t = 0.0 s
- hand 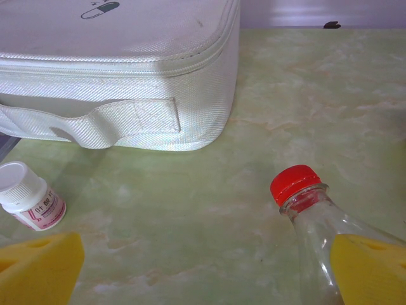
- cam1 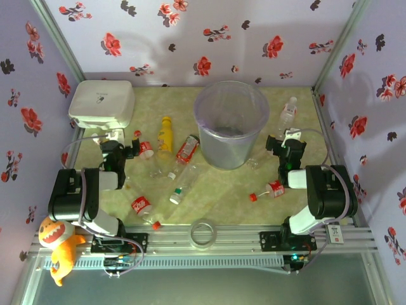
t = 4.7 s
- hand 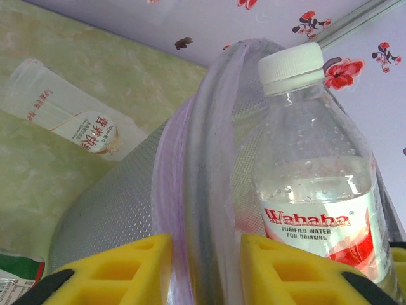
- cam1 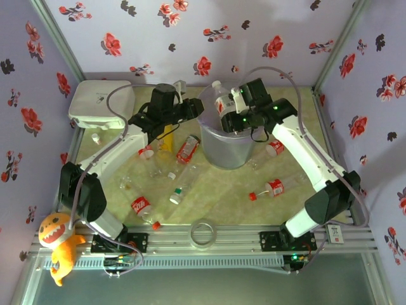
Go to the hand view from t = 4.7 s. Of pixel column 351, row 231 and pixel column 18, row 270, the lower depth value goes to pixel column 351, row 231.
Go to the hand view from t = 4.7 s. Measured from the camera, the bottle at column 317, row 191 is 118 millimeters away.
